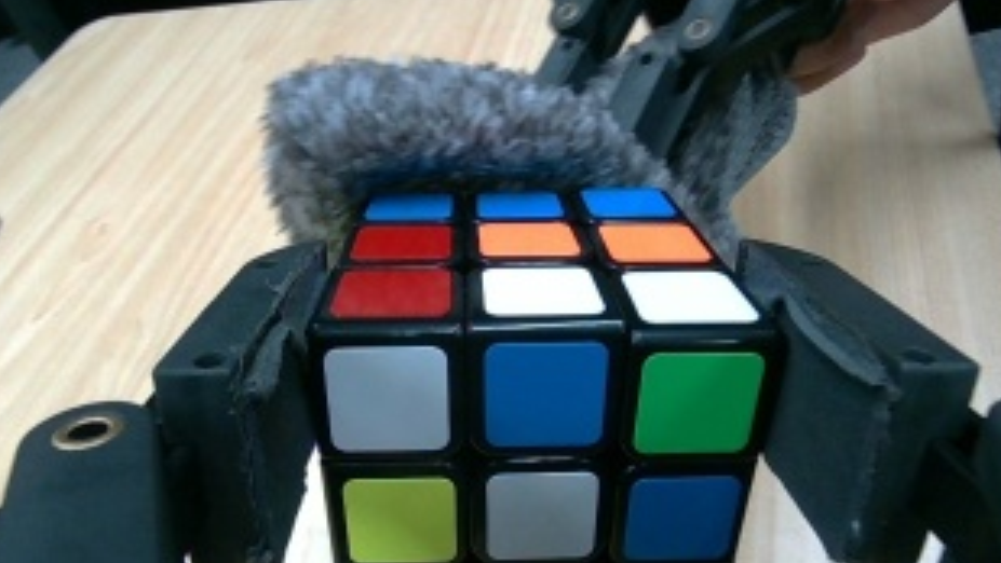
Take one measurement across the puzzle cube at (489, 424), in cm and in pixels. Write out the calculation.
Physical size ≈ 5.5 cm
Opposite edges: (320, 428), (764, 419)
Size in pixels = sqrt((764 - 320)^2 + (428 - 419)^2) = 444 px
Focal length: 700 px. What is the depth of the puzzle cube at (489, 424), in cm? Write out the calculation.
Distance = focal length * physical size / size in pixels = 700 * 5.5 / 444 = 8.7 cm
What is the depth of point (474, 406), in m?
0.09
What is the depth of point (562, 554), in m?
0.09
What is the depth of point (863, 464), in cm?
7.4
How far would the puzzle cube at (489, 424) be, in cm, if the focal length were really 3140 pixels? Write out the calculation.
Distance = focal length * physical size / size in pixels = 3140 * 5.5 / 444 = 38.9 cm
